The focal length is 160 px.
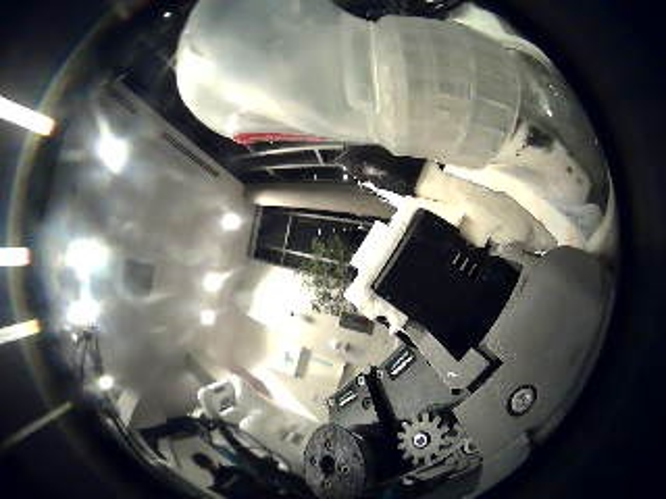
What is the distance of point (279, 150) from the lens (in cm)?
257.8

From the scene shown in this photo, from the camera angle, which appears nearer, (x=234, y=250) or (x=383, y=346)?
(x=383, y=346)

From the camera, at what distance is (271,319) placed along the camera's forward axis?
363.3cm

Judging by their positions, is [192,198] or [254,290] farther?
[254,290]

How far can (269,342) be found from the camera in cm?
358.4

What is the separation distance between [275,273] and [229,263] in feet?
4.316

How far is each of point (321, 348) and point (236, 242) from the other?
348.5 centimetres

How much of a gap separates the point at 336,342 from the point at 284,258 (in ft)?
8.722

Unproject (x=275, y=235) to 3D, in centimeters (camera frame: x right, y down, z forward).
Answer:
(-164.9, -30.7, 470.4)

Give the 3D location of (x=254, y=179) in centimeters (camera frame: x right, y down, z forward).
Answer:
(-214.9, -190.8, 409.9)

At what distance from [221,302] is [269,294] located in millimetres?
1389

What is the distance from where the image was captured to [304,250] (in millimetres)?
4473

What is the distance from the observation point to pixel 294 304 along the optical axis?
11.896 feet

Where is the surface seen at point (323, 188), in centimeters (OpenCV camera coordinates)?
(-12.3, -117.6, 310.5)

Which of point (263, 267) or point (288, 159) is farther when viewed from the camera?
point (263, 267)

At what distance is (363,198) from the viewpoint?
2.908m

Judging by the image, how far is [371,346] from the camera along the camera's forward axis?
290.6 centimetres

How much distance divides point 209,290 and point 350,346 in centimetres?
358.1

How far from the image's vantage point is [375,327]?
2.998 metres

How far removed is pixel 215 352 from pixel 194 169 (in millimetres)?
4646

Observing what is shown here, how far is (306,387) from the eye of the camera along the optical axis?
3009mm
